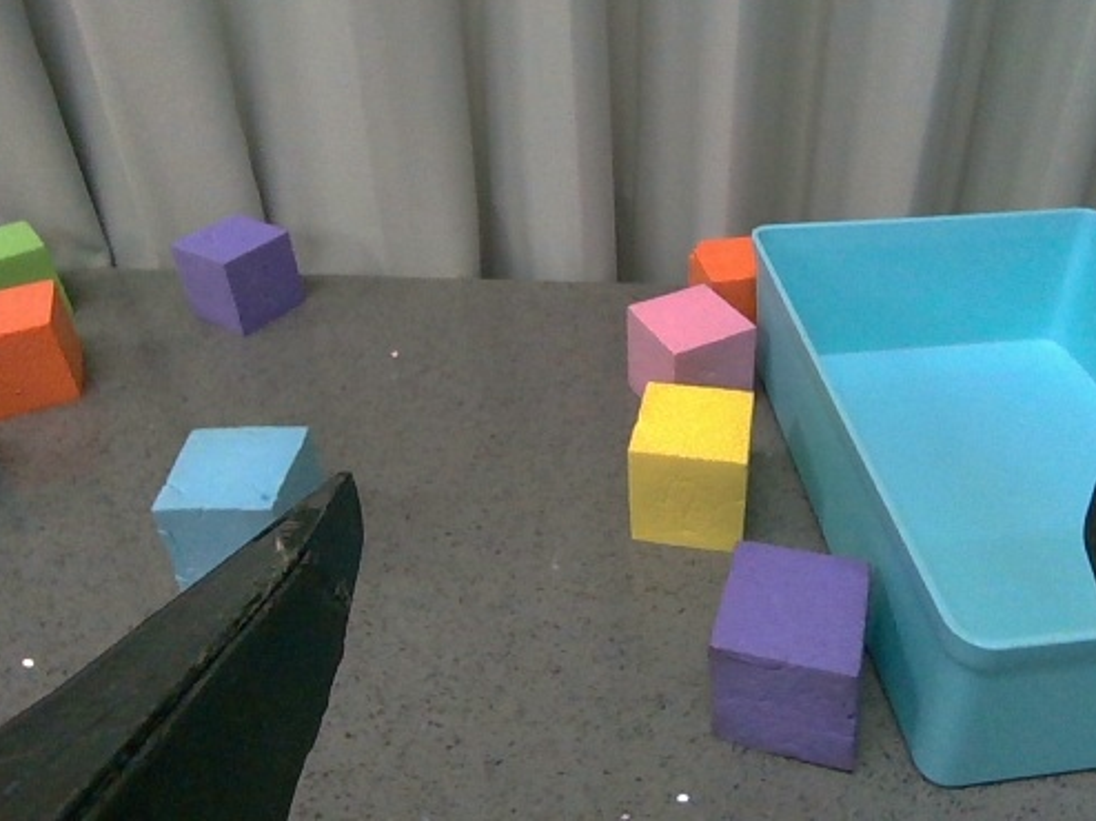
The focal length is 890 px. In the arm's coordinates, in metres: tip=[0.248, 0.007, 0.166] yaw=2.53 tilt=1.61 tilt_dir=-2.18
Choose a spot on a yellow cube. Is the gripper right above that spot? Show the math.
Yellow cube: pixel (688, 453)
Where the gripper would land: below the picture
Gap right in the picture ≈ 0.011 m
Gap up in the picture ≈ 0.272 m
Picture right, in the arm's axes = (cos(yaw), sin(yaw)) = (cos(2.53), sin(2.53)) = (-0.819, 0.574)
Picture up, in the arm's axes = (-sin(yaw), cos(yaw)) = (-0.574, -0.819)
Move = gap right * picture right + gap up * picture up = 0.011 * (-0.819, 0.574) + 0.272 * (-0.574, -0.819) = (-0.165, -0.216) m
Target = tip + move = (0.248, 0.007) + (-0.165, -0.216) = (0.083, -0.209) m
Length of the move = sqrt((-0.165)^2 + (-0.216)^2) = 0.272 m
Lined up (within 0.02 m)? 0.272 >= 0.02, so no
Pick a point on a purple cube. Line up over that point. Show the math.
Purple cube: pixel (793, 620)
Where the gripper would land: below the picture
Gap right in the picture ≈ 0.049 m
Gap up in the picture ≈ 0.175 m
Picture right, in the arm's axes = (cos(yaw), sin(yaw)) = (cos(2.53), sin(2.53)) = (-0.819, 0.574)
Picture up, in the arm's axes = (-sin(yaw), cos(yaw)) = (-0.574, -0.819)
Move = gap right * picture right + gap up * picture up = 0.049 * (-0.819, 0.574) + 0.175 * (-0.574, -0.819) = (-0.141, -0.115) m
Target = tip + move = (0.248, 0.007) + (-0.141, -0.115) = (0.107, -0.108) m
Length of the move = sqrt((-0.141)^2 + (-0.115)^2) = 0.182 m
Lined up already (within 0.02 m)? 0.182 >= 0.02, so no
